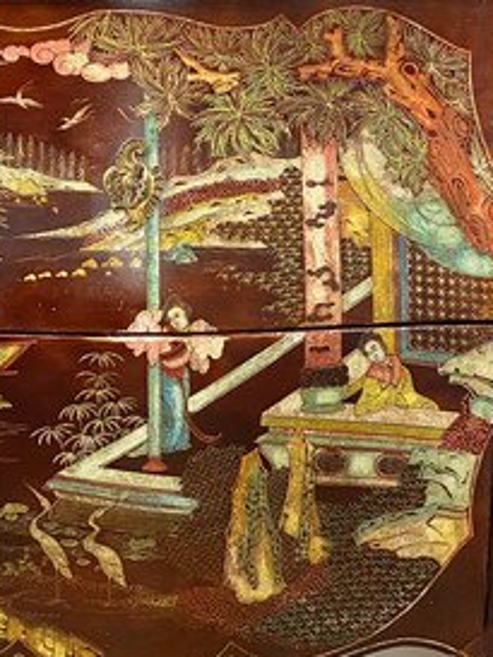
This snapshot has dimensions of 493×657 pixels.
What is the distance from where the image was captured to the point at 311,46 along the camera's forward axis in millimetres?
1513

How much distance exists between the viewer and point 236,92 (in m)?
1.51

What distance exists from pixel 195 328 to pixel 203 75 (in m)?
0.17

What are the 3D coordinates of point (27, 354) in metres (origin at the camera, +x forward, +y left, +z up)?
(1.52, 0.15, -0.02)

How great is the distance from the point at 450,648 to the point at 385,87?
419mm

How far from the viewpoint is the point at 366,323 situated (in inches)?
60.7

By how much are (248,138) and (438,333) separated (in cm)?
19

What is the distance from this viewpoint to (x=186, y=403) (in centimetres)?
153

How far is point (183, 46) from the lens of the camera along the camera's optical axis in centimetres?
150

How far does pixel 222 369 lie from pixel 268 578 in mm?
163

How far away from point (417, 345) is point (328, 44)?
21 cm

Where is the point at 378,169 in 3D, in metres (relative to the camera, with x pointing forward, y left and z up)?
(1.53, -0.09, 0.11)

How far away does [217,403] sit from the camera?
5.03 feet

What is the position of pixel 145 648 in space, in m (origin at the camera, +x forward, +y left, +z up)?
(1.61, 0.07, -0.23)

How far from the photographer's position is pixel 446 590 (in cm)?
163

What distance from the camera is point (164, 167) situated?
1.51 m

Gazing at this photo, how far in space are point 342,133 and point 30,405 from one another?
28cm

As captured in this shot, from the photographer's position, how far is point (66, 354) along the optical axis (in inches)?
59.7
